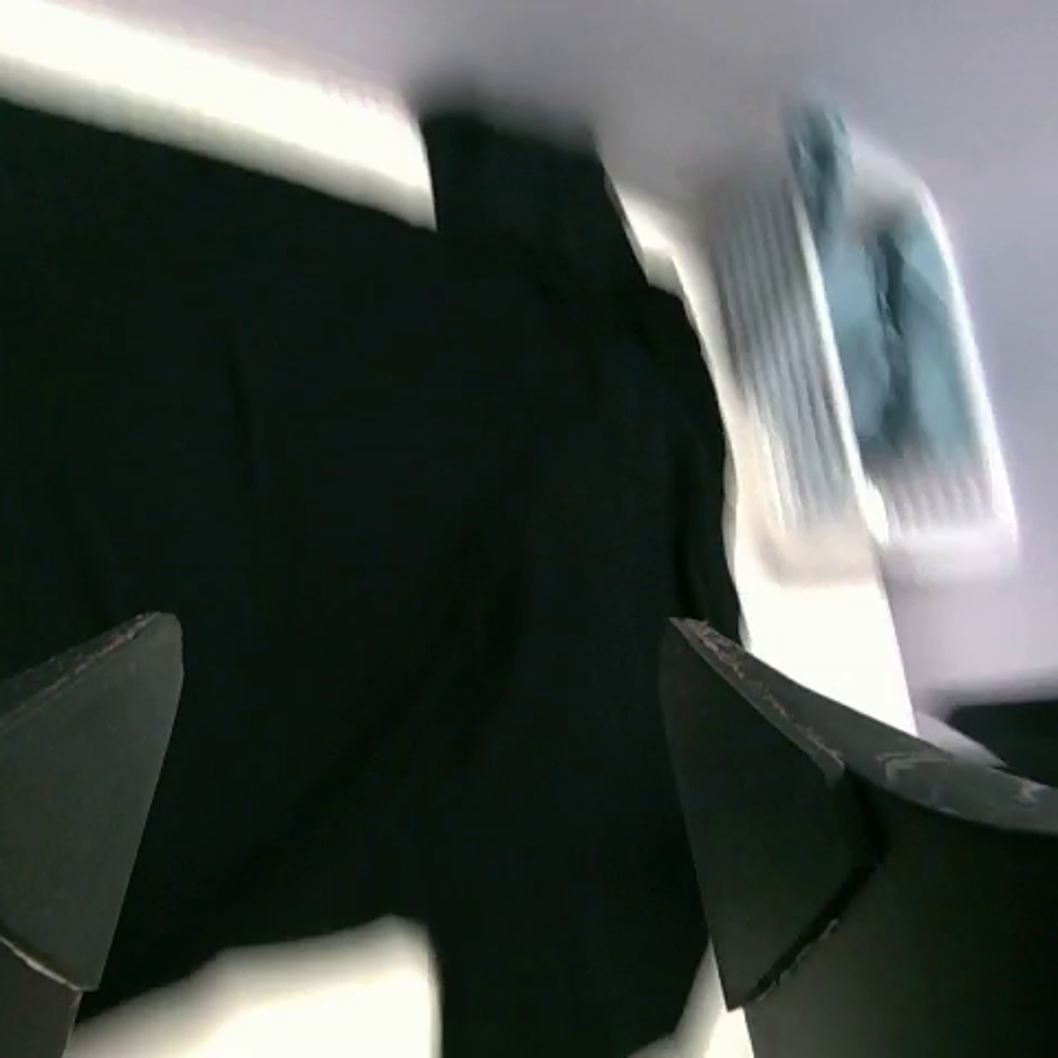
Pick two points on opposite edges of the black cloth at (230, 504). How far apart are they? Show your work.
Physical size ≈ 40.1 cm
Edge pixels: (179, 974), (266, 176)
Size in the image = √((266 − 179)² + (974 − 176)²) = 803 px
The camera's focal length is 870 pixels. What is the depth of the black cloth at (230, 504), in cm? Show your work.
Distance from the camera = focal length × physical size / size in the image = 870 × 40.1 / 803 = 43.4 cm
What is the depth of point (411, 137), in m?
0.55
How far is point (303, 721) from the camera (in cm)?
42.6
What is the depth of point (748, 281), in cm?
70.3
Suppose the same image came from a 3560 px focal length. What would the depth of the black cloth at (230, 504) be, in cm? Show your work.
Distance from the camera = focal length × physical size / size in the image = 3560 × 40.1 / 803 = 177.8 cm
